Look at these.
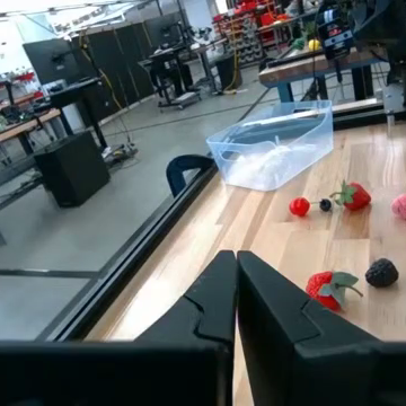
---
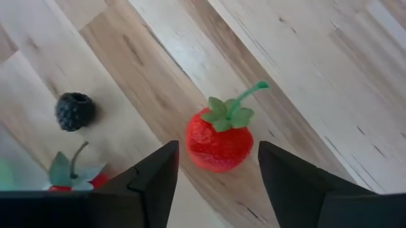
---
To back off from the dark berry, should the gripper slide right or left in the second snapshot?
right
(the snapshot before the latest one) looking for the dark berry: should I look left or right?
right
